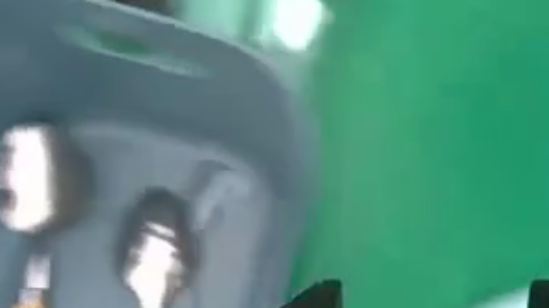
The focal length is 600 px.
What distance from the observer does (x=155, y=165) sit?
0.357 m

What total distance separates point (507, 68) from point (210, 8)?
187 mm

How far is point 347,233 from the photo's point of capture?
342 millimetres

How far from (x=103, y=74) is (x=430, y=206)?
187 mm

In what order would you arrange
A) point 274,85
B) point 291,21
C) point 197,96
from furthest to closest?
point 291,21
point 197,96
point 274,85

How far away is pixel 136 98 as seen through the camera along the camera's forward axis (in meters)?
0.325

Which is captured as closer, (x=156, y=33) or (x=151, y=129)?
(x=156, y=33)

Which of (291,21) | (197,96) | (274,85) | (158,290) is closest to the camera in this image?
(274,85)

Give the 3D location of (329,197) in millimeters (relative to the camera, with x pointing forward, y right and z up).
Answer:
(348, 33, -25)

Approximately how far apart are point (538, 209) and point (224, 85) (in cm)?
19.7

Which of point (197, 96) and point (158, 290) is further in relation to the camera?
point (158, 290)

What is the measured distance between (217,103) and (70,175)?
105mm

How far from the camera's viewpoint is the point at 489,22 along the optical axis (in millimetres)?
372

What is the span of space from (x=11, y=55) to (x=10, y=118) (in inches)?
1.89

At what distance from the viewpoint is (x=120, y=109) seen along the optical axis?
0.346 metres

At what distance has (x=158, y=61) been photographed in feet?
0.923

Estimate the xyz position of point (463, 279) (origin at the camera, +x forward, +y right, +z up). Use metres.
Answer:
(0.328, 0.109, -0.072)

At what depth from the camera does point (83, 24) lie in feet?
0.891

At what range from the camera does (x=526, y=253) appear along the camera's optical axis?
12.92 inches

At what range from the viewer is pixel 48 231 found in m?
0.351

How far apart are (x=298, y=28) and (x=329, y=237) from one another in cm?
13.1

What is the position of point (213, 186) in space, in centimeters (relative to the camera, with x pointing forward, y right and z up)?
(35.1, -3.3, -1.9)

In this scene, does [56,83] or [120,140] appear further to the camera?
[120,140]
